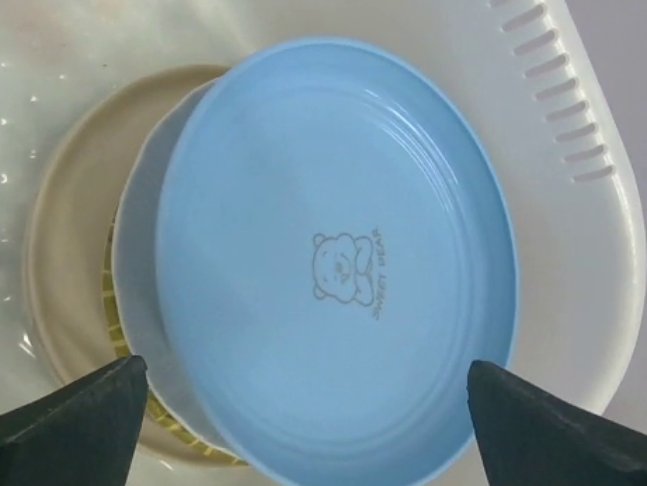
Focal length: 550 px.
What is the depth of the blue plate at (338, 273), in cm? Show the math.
Actual span ≈ 19.3 cm
Edge pixels: (242, 63), (433, 476)
Span in the image = √((433 - 242)² + (476 - 63)²) = 455 px
Depth = focal length · actual span / span in the image = 550 · 19.3 / 455 = 23.3 cm
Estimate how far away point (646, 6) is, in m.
0.266
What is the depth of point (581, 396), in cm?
26.8
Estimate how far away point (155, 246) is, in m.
0.202
